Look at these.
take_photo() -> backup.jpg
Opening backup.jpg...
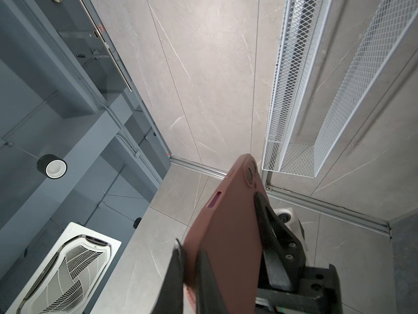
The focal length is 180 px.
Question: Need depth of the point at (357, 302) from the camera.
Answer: Roughly 62.2 cm.

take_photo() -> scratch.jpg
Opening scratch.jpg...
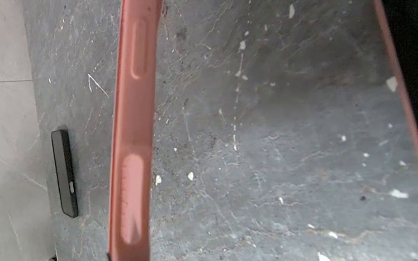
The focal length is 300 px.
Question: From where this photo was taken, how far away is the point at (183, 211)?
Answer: Roughly 28.4 cm.

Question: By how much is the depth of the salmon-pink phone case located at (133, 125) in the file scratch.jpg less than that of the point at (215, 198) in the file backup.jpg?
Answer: 4.2 cm.

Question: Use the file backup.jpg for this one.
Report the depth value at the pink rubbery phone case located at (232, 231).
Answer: Roughly 12.6 cm.

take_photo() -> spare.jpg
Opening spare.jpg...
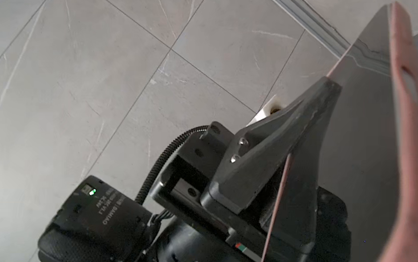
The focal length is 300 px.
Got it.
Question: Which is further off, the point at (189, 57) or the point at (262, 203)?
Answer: The point at (189, 57).

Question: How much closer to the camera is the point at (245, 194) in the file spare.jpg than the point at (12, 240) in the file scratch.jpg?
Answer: 51.0 cm.

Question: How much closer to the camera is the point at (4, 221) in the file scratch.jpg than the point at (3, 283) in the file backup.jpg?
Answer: 84.5 cm.

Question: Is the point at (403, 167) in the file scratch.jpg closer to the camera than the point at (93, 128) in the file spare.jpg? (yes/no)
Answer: Yes.

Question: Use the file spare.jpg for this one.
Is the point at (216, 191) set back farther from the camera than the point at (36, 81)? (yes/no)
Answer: No.

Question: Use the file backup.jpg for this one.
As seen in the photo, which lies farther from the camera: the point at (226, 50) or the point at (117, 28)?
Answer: The point at (117, 28).

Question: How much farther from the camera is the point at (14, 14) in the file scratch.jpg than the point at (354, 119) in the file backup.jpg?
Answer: 24.8 cm.

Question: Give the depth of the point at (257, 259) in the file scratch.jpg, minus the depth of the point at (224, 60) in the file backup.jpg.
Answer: -21.7 cm.

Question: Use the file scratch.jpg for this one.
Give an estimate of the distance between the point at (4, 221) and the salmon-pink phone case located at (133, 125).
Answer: Roughly 77.0 cm.

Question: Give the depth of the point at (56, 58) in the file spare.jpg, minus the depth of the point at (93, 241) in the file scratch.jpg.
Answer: 25.3 cm.

